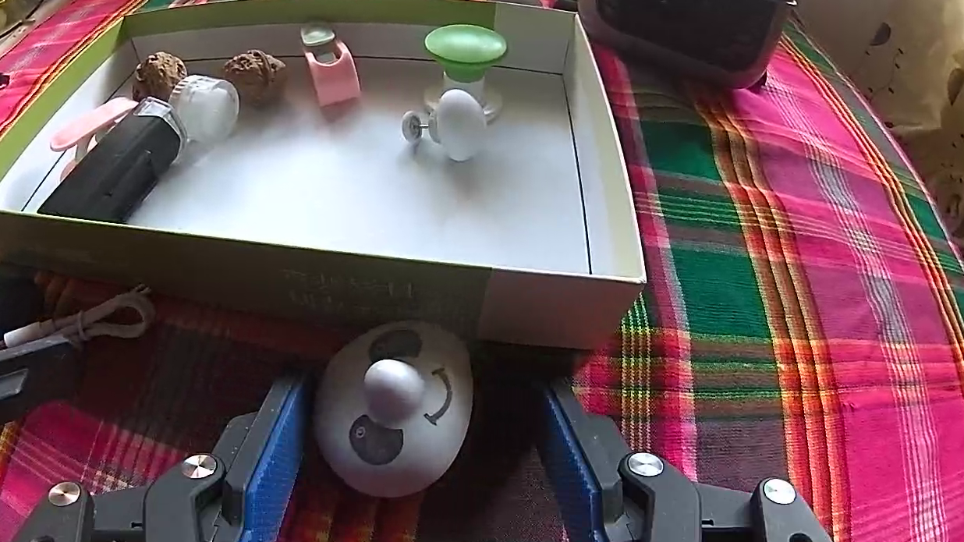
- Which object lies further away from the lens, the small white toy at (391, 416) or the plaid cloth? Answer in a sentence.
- Comparing the plaid cloth and the small white toy at (391, 416), the more distant object is the plaid cloth.
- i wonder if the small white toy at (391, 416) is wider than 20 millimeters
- Yes
